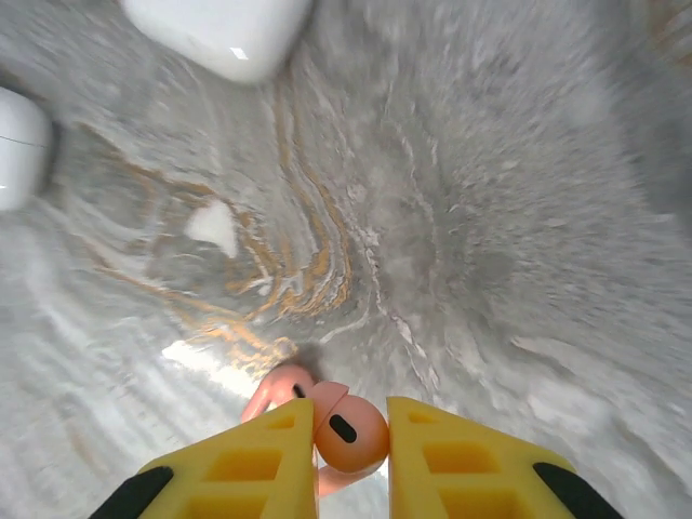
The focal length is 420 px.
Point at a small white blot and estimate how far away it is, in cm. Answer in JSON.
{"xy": [213, 226], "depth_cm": 15.3}
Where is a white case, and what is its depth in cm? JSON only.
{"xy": [216, 27], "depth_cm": 12.6}
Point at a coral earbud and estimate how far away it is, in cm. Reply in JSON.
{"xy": [351, 438], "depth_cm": 8.1}
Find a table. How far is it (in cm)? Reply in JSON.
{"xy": [520, 216], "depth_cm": 13.2}
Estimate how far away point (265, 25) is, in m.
0.126
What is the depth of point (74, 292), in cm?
16.8
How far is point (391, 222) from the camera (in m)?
0.140
